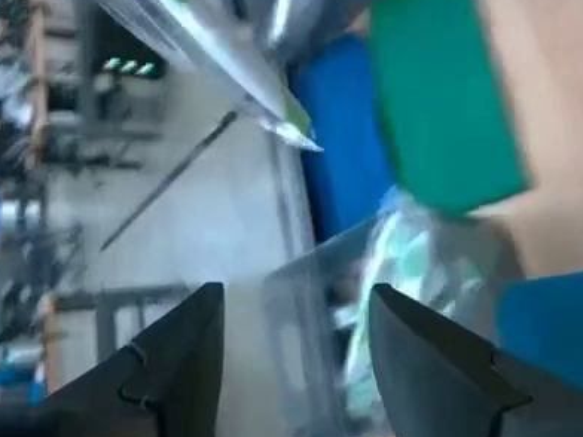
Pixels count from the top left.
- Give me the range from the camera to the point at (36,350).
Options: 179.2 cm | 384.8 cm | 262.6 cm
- 262.6 cm
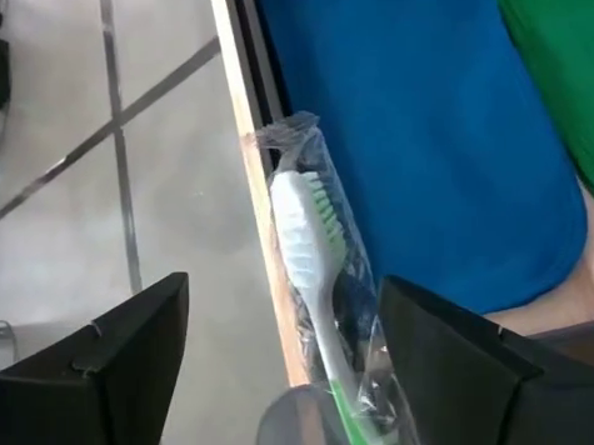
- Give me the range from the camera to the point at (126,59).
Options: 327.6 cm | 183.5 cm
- 183.5 cm
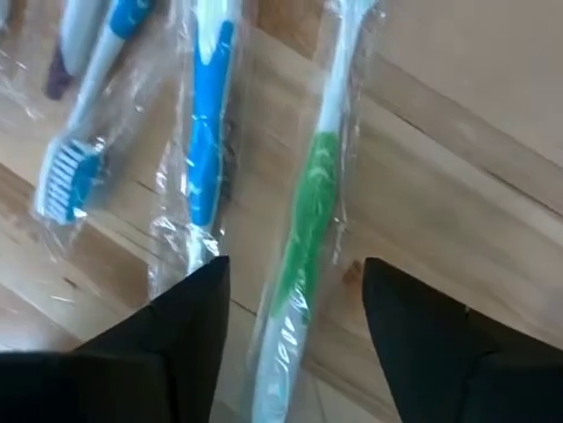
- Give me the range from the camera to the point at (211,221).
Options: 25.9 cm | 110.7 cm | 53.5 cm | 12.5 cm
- 12.5 cm
